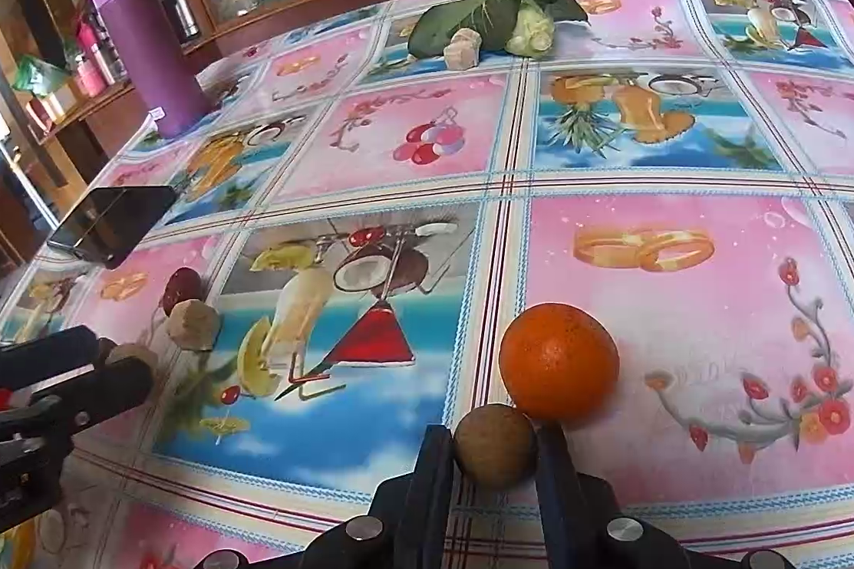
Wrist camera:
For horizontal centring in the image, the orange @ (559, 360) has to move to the left.
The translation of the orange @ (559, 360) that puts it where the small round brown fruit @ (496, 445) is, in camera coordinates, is 0.015 metres left, 0.021 metres down and 0.001 metres back.
